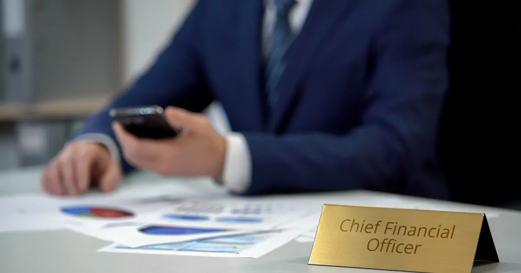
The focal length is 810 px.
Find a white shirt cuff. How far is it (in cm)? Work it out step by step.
Pixel: (237, 164)
Endpoints: (236, 132), (237, 193)
Apparent size = √((237 - 236)² + (193 - 132)²) = 61 px
Actual size ≈ 7.9 cm
Distance from the camera = focal length × actual size / apparent size = 810 × 7.9 / 61 = 104.9 cm
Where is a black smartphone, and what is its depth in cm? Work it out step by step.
Pixel: (144, 122)
Endpoints: (109, 111), (179, 132)
Apparent size = √((179 - 109)² + (132 - 111)²) = 73 px
Actual size ≈ 9.0 cm
Distance from the camera = focal length × actual size / apparent size = 810 × 9.0 / 73 = 99.9 cm
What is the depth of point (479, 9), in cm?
118.9
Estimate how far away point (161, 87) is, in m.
1.393
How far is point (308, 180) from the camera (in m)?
1.086
